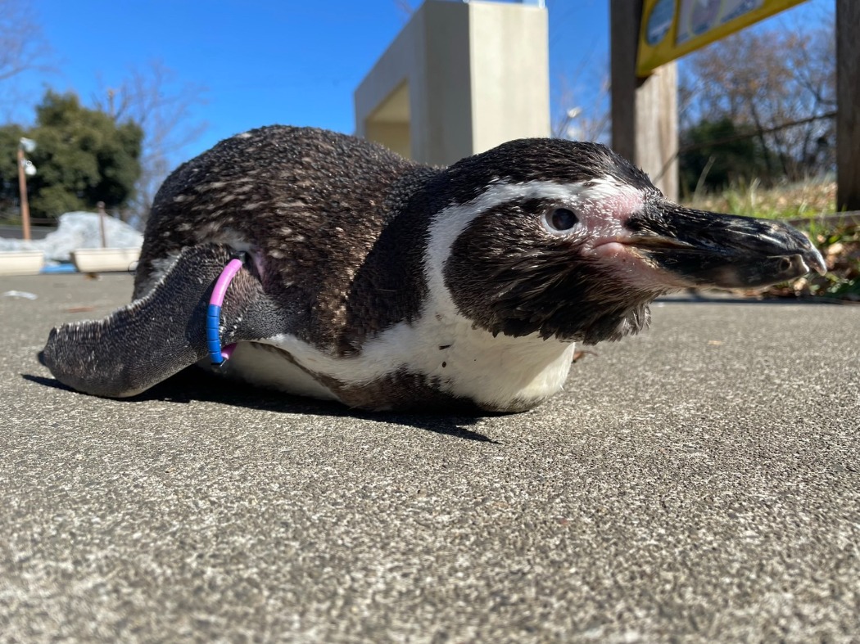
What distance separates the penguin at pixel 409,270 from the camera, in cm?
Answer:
34.3cm.
